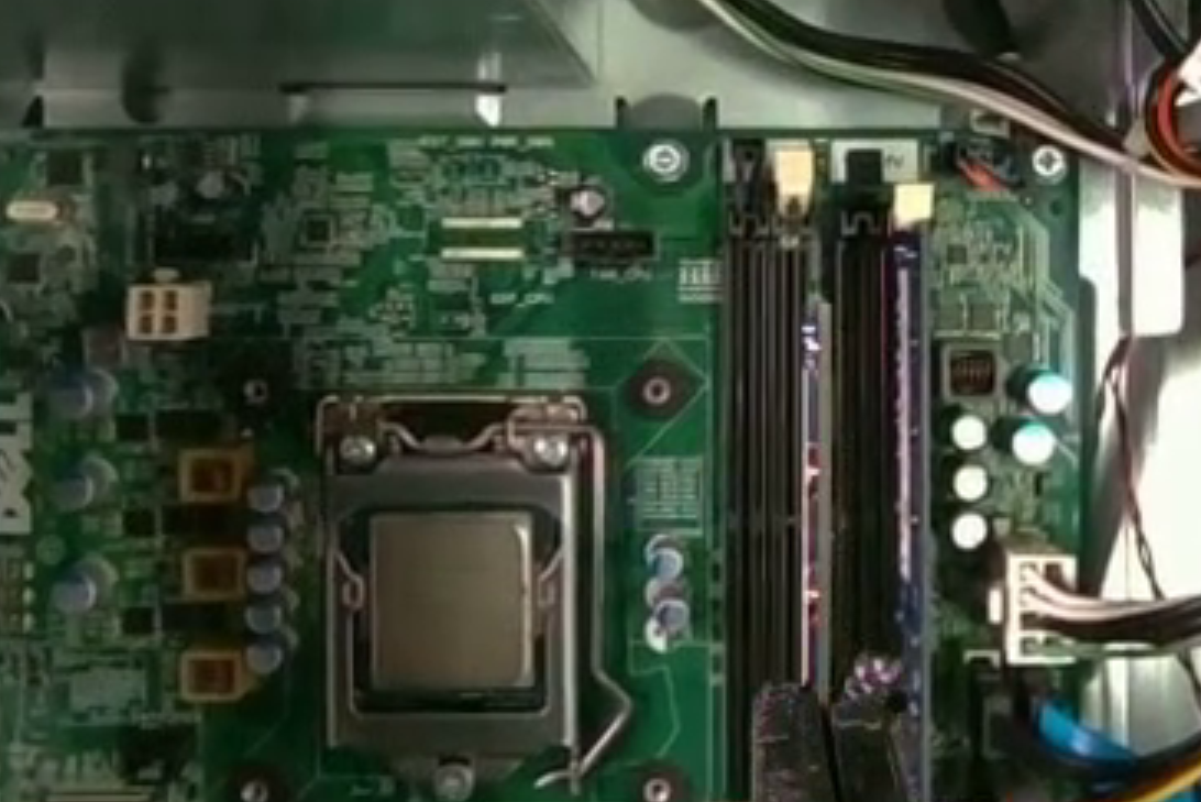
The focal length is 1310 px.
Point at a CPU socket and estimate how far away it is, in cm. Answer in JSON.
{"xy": [460, 500], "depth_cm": 24.0}
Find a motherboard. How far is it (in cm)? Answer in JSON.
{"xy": [321, 509], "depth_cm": 24.3}
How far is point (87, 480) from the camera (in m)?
0.240
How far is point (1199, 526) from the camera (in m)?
0.263
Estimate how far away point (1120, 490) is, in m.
0.259
